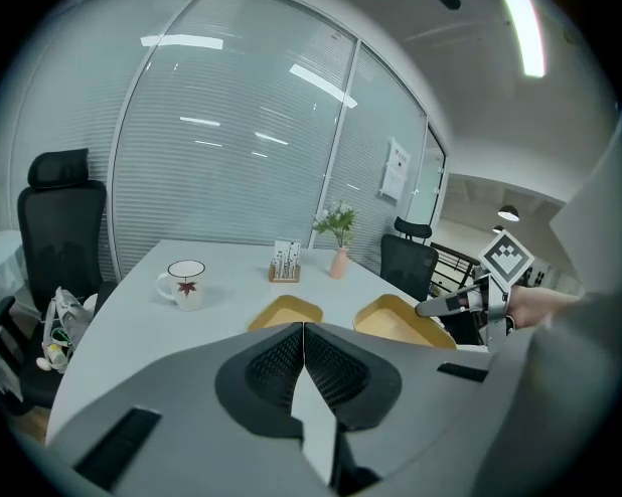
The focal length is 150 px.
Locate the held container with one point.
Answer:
(400, 319)

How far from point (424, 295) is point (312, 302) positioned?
1.098 meters

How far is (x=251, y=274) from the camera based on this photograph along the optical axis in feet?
1.599

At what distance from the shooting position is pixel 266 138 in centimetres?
61.0

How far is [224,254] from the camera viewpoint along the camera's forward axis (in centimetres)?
57.6

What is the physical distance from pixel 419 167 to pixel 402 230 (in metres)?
0.775

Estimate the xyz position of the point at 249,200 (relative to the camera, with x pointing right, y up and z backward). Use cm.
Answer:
(-29.9, 23.3, -68.5)

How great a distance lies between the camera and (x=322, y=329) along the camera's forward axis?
0.310ft

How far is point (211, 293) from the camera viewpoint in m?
0.340

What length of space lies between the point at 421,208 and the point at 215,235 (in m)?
2.139

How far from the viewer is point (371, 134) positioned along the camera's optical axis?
2.905 feet

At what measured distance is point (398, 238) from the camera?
115.5 cm

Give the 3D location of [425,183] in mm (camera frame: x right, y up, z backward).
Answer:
(1393, 787, -1522)

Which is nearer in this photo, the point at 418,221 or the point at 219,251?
the point at 219,251

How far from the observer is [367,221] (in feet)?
3.801

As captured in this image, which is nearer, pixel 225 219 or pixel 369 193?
pixel 225 219

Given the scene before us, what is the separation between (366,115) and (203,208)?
3.811ft

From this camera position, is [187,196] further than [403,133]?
No
